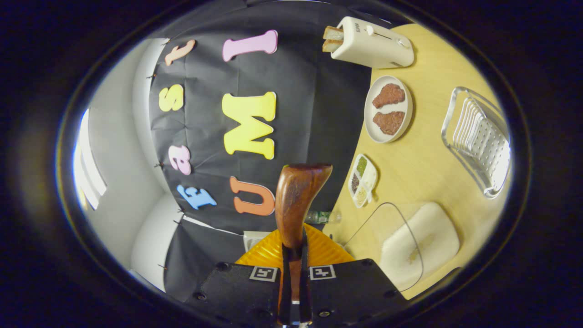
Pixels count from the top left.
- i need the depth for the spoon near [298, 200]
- I'd estimate 9 cm.
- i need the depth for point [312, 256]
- I'd estimate 8 cm.
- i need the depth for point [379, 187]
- I'd estimate 36 cm.
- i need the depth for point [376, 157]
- I'd estimate 40 cm.
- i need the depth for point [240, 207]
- I'd estimate 85 cm.
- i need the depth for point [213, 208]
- I'd estimate 88 cm.
